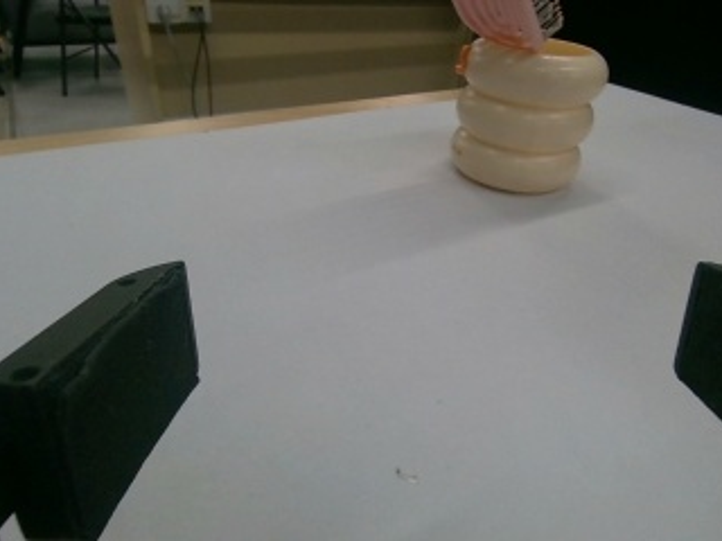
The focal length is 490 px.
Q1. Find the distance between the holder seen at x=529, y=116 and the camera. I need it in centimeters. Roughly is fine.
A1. Roughly 33 cm from the viewpoint.

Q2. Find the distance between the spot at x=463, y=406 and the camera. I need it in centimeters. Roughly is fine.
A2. Roughly 20 cm from the viewpoint.

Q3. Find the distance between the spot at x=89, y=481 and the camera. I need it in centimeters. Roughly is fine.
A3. Roughly 6 cm from the viewpoint.

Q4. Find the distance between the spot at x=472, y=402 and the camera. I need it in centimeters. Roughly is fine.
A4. Roughly 20 cm from the viewpoint.

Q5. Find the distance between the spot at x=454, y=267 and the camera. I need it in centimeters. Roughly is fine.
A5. Roughly 29 cm from the viewpoint.

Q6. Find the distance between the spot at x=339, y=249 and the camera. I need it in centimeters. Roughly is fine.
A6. Roughly 30 cm from the viewpoint.

